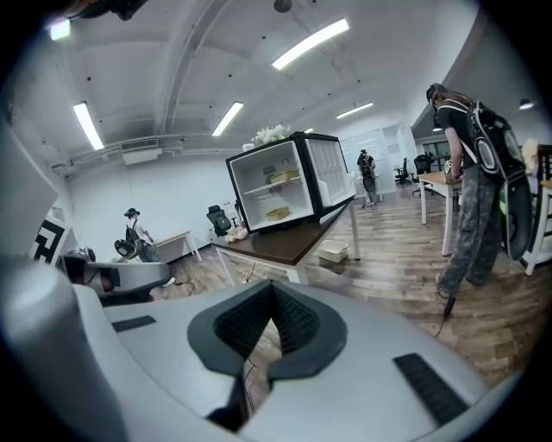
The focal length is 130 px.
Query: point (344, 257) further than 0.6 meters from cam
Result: yes
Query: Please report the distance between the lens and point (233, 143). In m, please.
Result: 4.04 meters
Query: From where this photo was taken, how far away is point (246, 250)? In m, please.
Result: 0.61 meters
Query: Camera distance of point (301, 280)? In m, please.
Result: 0.46 meters
